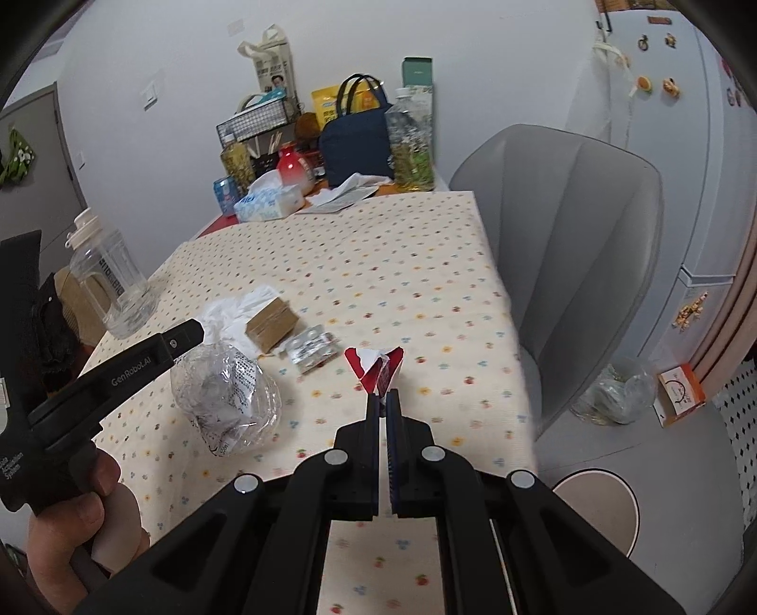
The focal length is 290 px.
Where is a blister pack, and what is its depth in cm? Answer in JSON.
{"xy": [312, 350], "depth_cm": 24.3}
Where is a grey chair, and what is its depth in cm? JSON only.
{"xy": [568, 265], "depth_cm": 43.4}
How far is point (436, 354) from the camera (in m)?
0.250
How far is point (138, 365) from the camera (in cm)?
9.5
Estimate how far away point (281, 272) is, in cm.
39.5
